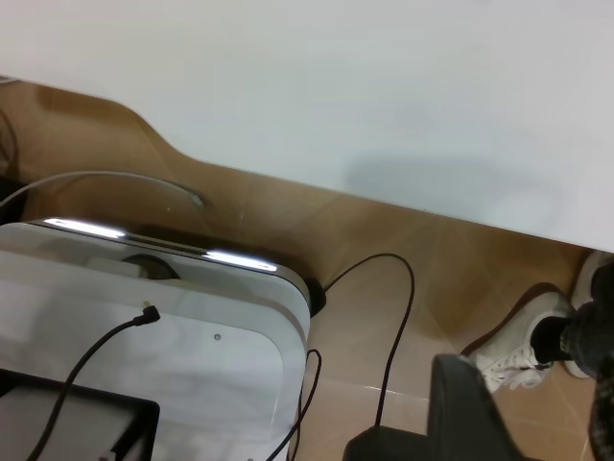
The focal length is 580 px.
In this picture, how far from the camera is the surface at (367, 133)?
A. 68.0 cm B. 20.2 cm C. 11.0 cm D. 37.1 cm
D
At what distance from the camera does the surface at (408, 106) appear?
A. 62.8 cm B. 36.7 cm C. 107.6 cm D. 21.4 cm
B
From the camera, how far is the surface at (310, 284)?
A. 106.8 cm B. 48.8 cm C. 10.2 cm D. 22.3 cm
A
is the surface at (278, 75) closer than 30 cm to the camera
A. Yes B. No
B
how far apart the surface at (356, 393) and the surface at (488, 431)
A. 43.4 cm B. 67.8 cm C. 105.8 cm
C
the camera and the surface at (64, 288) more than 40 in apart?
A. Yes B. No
B
